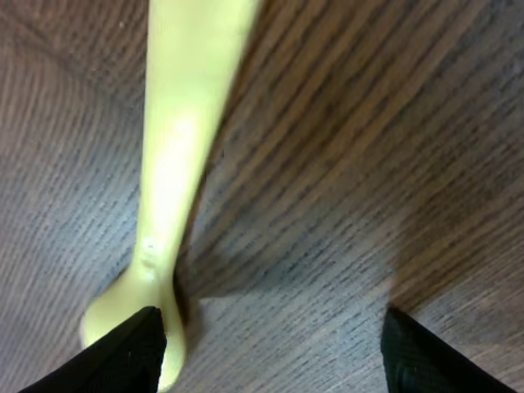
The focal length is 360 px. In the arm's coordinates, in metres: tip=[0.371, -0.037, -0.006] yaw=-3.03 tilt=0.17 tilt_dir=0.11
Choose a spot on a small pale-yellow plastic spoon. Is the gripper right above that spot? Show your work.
Small pale-yellow plastic spoon: pixel (197, 27)
Where the gripper would land: (276, 308)
Gap right in the image ~ -0.016 m
Gap up in the image ~ 0.072 m
Image right, in the arm's axes = (cos(yaw), sin(yaw)) = (cos(-3.03), sin(-3.03)) = (-0.994, -0.111)
Image up, in the arm's axes = (-sin(yaw), cos(yaw)) = (0.111, -0.994)
Move = gap right * image right + gap up * image up = -0.016 * (-0.994, -0.111) + 0.072 * (0.111, -0.994) = (0.024, -0.070) m
New position = tip + move = (0.371, -0.037) + (0.024, -0.070) = (0.395, -0.107) m
Length of the move = sqrt(0.024**2 + (-0.070)**2) = 0.074 m
Lined up (within 0.02 m)? 0.074 >= 0.02, so no
